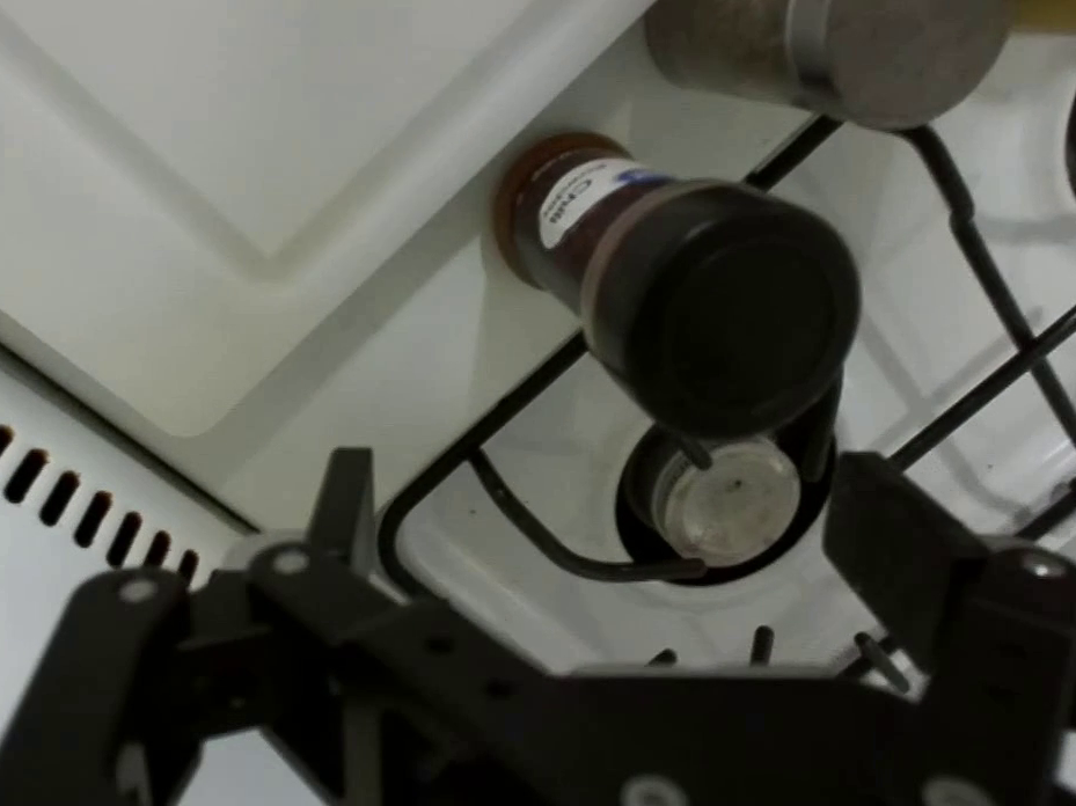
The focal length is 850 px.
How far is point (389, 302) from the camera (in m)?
0.272
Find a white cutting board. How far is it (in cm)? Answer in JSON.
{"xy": [149, 153], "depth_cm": 20.1}
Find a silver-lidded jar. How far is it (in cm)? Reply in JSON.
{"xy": [861, 45], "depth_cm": 17.4}
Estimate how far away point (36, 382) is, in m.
0.252
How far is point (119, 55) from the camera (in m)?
0.191
